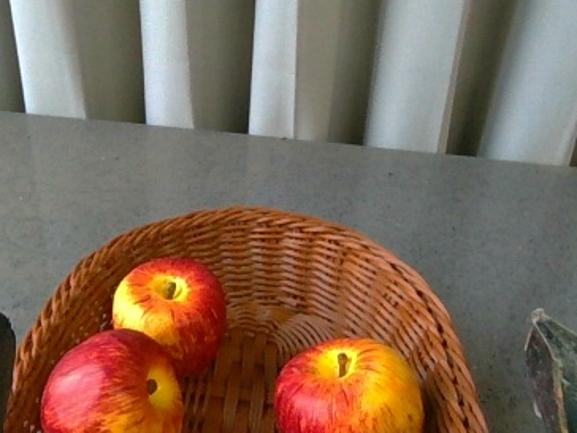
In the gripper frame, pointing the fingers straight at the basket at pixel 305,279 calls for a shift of 6 cm right and 20 cm down.
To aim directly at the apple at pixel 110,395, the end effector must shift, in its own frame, down.
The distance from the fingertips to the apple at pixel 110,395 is 21 cm.
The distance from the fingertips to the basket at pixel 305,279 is 35 cm.
